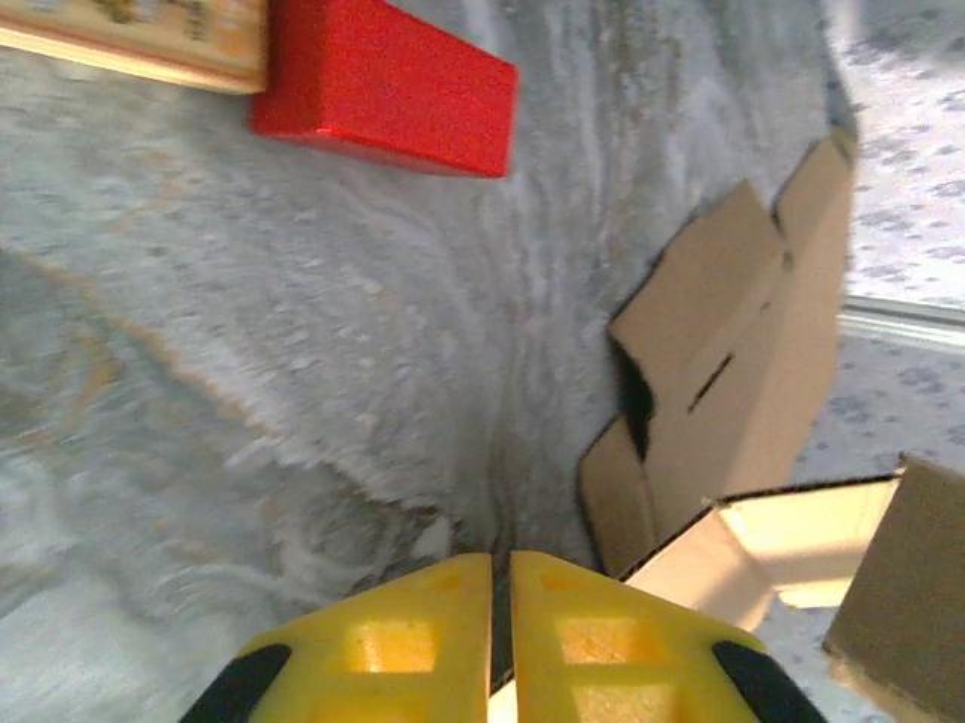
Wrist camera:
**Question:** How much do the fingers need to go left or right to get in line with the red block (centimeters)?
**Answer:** 2.7 cm to the left or so.

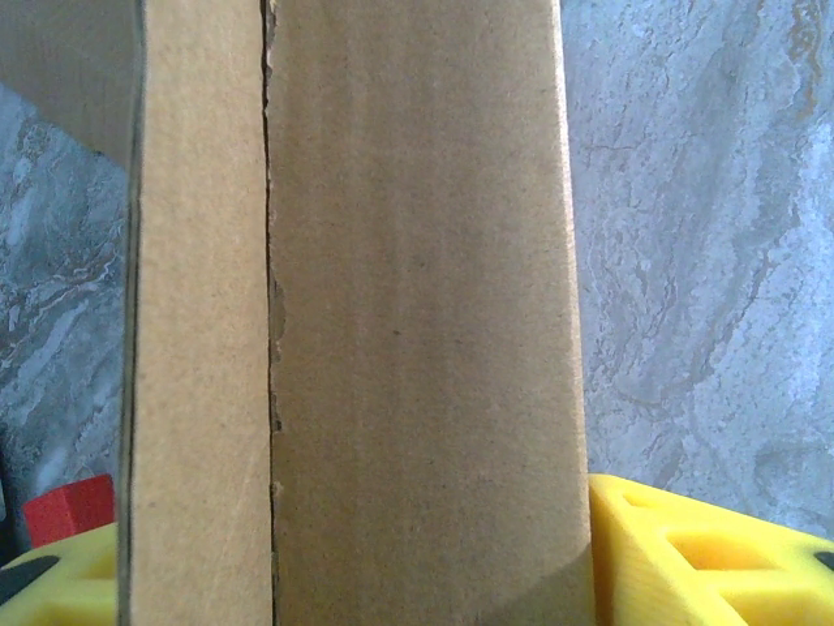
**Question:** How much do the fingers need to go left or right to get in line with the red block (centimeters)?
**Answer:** 18.1 cm to the left or so.

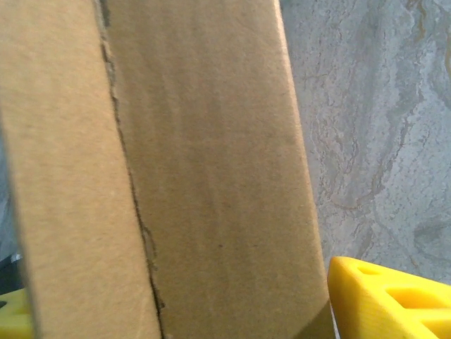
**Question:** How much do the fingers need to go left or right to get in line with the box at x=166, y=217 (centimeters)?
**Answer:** 1.5 cm to the left or so.

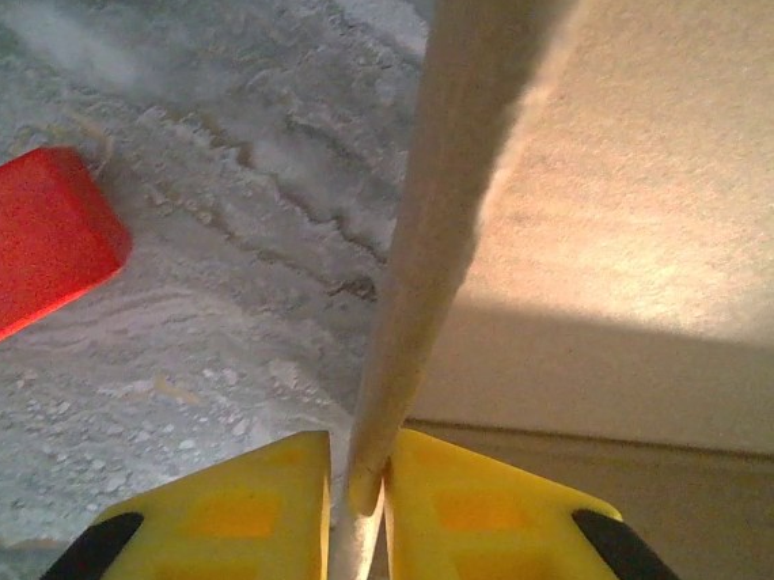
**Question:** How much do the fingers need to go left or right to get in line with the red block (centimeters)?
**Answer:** 6.8 cm to the left or so.

